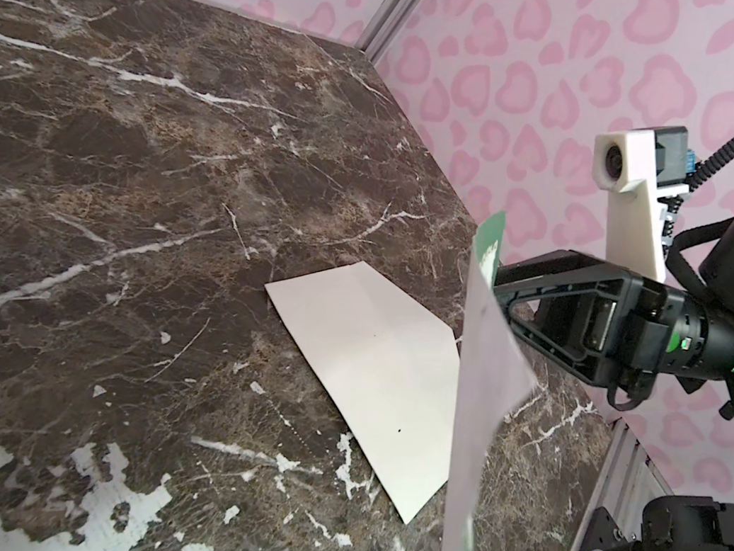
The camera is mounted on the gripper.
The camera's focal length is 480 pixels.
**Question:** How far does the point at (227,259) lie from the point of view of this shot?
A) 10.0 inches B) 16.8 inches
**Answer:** B

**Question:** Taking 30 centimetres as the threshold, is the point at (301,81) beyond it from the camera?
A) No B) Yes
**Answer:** B

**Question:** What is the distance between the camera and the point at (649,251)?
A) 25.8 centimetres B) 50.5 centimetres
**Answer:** A

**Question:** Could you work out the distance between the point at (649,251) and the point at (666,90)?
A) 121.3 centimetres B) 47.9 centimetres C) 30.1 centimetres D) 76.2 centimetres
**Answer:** B

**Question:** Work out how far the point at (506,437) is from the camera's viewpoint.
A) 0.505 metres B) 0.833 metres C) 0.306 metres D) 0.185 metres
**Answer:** A

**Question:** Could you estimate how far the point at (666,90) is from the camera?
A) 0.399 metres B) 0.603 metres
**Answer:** B

